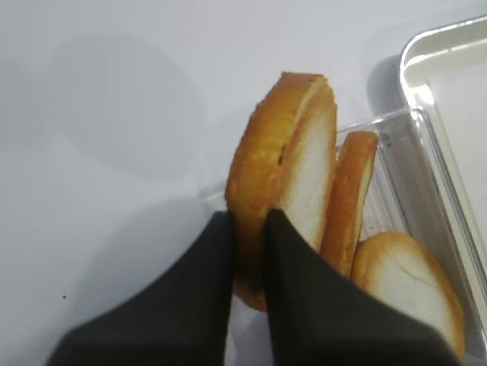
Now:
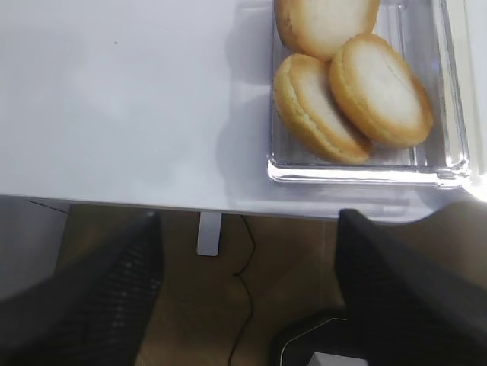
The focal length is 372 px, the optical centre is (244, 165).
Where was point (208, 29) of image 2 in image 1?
[170, 240]
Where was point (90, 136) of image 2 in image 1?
out of view
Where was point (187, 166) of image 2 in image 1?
out of view
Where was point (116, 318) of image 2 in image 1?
on the gripper
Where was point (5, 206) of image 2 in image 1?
out of view
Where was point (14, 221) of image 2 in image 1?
out of view
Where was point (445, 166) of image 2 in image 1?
out of view
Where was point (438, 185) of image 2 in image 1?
out of view
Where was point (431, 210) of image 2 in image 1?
out of view
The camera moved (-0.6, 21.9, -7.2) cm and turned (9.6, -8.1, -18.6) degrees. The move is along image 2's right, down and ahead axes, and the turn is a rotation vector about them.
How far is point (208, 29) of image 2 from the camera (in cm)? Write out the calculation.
Same point in image 1: (170, 240)
Lens distortion: small
With the camera's turn undone = (170, 240) rotated by (-9.6, 8.1, 18.6) degrees = (190, 284)
Parallax in y = 284 - 29 = 255 px
Pixels from centre = 284 - 165 = 119 px
Depth = (focal length · move down - pixels from centre · move ahead) / parallax = (372 · 21.9 - 119 · (-7.2)) / 255 = (8146.8 - (-856.8)) / 255 = 9003.6 / 255 = 35.3 cm
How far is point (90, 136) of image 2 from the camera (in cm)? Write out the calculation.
Same point in image 1: out of view, so can't triangulate
Estimated depth ≈ 33.0 cm
